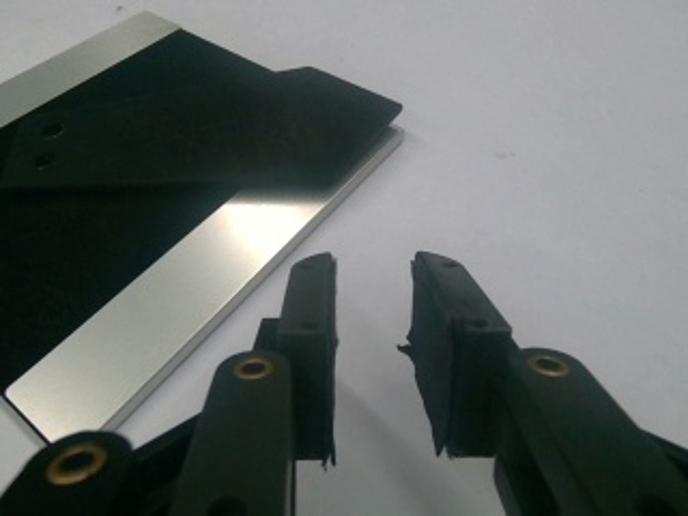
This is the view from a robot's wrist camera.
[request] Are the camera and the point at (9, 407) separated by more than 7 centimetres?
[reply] Yes
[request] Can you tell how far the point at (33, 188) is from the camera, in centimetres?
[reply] 16.9
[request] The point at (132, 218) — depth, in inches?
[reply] 6.5
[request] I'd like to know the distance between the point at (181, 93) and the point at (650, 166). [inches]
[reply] 7.8
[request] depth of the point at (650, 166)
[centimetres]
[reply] 19.3
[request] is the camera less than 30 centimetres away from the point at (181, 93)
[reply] Yes
